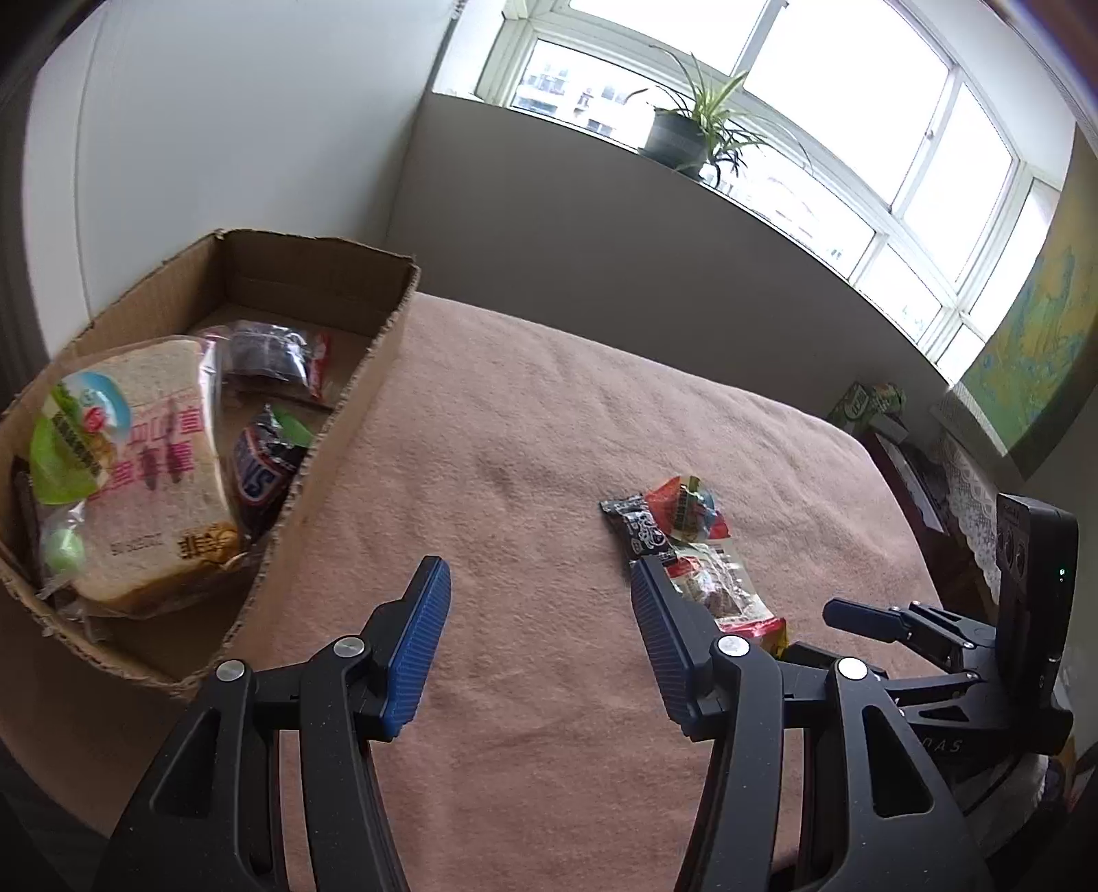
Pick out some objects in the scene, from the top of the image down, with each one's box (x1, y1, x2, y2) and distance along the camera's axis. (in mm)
potted green plant: [640, 50, 773, 185], 480 mm
cardboard box: [0, 231, 419, 696], 247 mm
clear plastic snack package: [200, 320, 330, 402], 194 mm
dark snack bar package: [233, 404, 312, 538], 128 mm
clear plastic snack package: [600, 476, 788, 656], 221 mm
black snack packet: [598, 493, 676, 564], 232 mm

